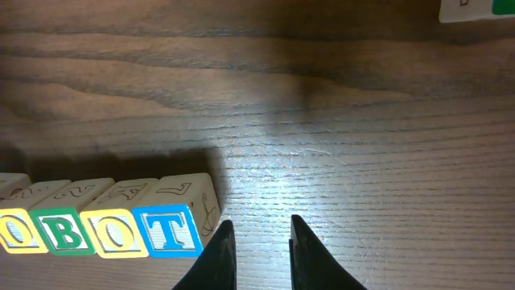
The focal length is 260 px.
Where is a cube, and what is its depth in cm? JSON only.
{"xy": [54, 216], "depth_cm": 13.1}
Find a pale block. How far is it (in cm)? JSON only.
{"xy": [14, 181], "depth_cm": 15.7}
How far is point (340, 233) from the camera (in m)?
0.14
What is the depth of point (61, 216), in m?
0.13
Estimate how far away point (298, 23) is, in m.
0.11
